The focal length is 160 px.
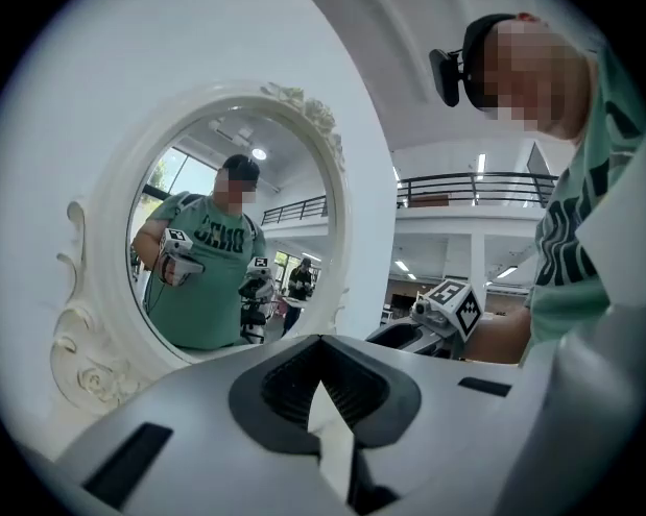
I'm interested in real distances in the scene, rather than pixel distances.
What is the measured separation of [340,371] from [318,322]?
0.357m

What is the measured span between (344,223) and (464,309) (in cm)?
35.7

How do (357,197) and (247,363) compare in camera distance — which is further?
(357,197)

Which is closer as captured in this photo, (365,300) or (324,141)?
(324,141)

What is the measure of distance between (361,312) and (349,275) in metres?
0.235

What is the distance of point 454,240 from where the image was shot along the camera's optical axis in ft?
7.936

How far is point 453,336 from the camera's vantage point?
0.174 meters

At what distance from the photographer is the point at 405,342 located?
242 mm

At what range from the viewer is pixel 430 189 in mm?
2833

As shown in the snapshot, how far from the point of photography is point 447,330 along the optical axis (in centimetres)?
18.0

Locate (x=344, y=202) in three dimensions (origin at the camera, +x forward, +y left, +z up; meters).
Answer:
(0.444, -0.064, 0.162)

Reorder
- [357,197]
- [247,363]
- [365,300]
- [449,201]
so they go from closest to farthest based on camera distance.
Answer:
[247,363] → [357,197] → [365,300] → [449,201]

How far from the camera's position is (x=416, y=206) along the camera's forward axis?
2827mm

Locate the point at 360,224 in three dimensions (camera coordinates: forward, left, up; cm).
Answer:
(54.6, -13.4, 11.9)

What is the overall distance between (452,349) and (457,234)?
112.60 inches

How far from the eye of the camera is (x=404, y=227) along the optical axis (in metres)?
2.767

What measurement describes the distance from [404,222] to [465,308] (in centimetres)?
302.0

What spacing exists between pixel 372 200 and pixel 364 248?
22.1 cm

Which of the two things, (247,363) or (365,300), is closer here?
(247,363)

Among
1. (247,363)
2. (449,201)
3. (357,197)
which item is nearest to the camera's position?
(247,363)

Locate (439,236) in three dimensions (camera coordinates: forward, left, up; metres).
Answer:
(2.441, -2.099, 0.395)

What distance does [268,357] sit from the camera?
0.069 metres

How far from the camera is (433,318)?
8.16 inches
